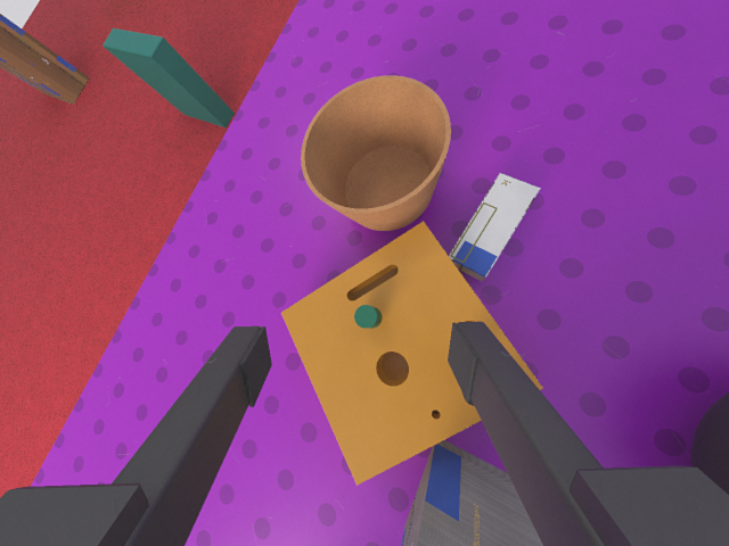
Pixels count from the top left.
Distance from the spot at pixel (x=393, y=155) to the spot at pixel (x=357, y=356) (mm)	183
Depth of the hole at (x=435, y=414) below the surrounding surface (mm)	11
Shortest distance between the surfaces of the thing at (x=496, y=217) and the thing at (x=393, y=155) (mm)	36
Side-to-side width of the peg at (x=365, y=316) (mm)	16
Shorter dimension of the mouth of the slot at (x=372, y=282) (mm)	9
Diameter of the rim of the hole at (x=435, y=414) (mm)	6
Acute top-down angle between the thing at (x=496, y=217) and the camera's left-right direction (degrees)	57
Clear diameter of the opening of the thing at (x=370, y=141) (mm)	102
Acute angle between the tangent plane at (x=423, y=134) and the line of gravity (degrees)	11
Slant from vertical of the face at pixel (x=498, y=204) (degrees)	90
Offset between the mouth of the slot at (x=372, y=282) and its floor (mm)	15
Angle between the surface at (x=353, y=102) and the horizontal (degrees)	81
